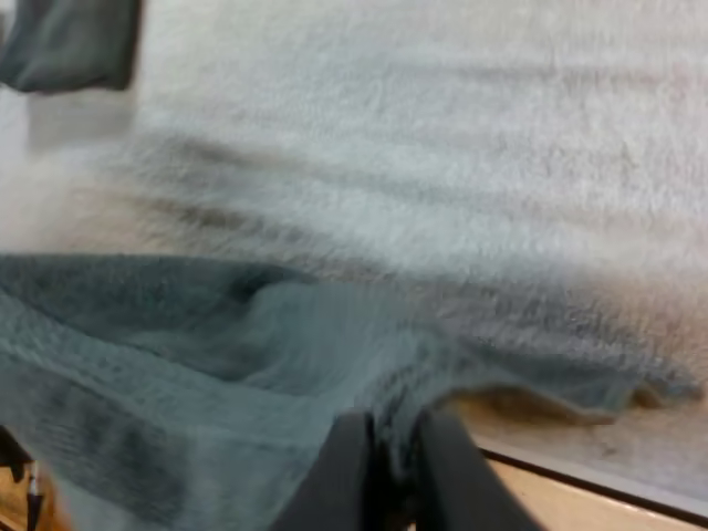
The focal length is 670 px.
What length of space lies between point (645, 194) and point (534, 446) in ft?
0.477

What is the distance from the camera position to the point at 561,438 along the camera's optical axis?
0.359 m

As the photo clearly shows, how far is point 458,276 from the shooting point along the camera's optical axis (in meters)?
0.397

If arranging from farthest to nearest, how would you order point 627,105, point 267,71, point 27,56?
point 27,56
point 267,71
point 627,105

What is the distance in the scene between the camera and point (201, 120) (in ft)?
1.683

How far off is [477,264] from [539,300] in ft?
0.135

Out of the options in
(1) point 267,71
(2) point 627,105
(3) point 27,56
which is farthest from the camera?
(3) point 27,56

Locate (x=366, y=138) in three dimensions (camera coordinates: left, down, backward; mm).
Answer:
(-3, -89, -436)

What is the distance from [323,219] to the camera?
17.69 inches

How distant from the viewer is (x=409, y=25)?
1.395 ft

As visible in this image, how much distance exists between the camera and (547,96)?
376 mm

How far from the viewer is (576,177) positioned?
14.35 inches

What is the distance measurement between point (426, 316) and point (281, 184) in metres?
0.144

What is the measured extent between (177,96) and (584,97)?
0.313 meters

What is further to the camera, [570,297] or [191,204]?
[191,204]

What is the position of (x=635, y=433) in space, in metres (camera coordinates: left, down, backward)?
(-0.137, 0.079, -0.342)

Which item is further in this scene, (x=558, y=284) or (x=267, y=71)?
(x=267, y=71)

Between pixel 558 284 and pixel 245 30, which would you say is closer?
pixel 558 284

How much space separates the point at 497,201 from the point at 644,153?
0.263 ft

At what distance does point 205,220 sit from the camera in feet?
1.659

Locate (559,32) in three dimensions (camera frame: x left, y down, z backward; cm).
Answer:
(-10.9, -13.5, -37.6)

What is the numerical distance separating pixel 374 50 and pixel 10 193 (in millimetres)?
392

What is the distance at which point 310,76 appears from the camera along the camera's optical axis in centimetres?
46.3
